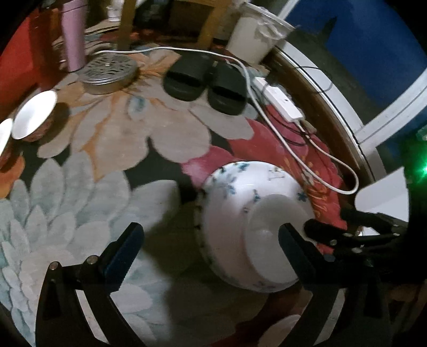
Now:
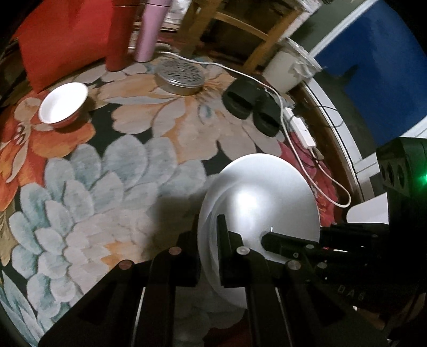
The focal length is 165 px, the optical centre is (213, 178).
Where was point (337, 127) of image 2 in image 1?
[326, 91]
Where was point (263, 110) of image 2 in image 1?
[217, 83]
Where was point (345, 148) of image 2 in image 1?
[341, 115]
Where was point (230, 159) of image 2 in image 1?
[166, 159]
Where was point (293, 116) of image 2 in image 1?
[266, 85]
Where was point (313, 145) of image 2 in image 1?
[300, 116]
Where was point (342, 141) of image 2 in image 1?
[335, 107]
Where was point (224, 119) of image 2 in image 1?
[162, 107]
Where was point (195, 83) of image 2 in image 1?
[120, 74]
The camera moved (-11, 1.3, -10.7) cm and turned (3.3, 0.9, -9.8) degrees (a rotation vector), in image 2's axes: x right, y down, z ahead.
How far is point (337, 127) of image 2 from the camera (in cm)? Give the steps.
In image 1: (326, 91)
Lens distortion: too large to triangulate
Depth by eye ≈ 58.1 cm
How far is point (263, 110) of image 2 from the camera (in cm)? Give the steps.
In image 1: (217, 83)
Lens distortion: too large to triangulate
Depth by eye ≈ 43.8 cm
